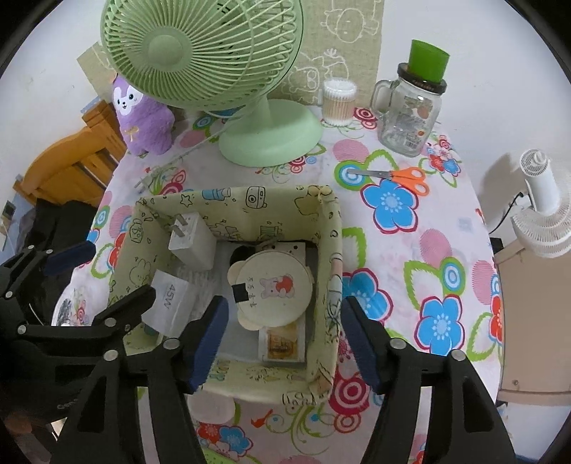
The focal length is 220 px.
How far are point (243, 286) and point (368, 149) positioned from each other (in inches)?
10.85

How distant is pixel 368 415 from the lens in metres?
0.170

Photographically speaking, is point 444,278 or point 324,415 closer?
point 324,415

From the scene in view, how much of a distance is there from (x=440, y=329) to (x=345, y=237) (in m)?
0.165

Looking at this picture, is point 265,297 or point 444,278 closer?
point 265,297

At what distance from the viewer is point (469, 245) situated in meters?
0.228

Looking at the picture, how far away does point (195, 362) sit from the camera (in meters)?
0.066

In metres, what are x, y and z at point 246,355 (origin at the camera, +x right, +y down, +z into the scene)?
(-0.038, 0.114, 0.204)

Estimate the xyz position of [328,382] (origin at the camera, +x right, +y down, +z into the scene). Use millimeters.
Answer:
(27, 83, 112)

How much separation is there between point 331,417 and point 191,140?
48.4 centimetres

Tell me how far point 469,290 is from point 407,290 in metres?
0.101

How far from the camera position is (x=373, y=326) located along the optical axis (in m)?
0.091

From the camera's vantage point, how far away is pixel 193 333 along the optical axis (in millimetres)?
81

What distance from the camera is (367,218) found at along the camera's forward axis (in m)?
0.259

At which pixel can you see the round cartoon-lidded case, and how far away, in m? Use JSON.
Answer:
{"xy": [273, 289], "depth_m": 0.199}

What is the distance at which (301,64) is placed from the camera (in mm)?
290

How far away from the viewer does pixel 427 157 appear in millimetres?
294

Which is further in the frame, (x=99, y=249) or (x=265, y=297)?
(x=99, y=249)
